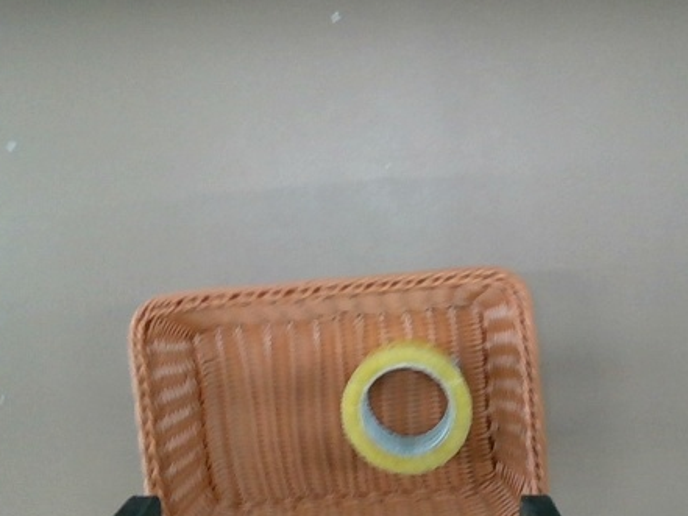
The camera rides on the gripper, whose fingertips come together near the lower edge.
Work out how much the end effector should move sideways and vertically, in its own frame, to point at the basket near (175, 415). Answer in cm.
left: 17.5, down: 9.2
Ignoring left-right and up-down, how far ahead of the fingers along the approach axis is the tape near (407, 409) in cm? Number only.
40.0
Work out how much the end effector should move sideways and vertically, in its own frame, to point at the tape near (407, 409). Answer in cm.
right: 3.5, down: 9.4
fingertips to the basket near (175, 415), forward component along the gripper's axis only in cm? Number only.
37.2
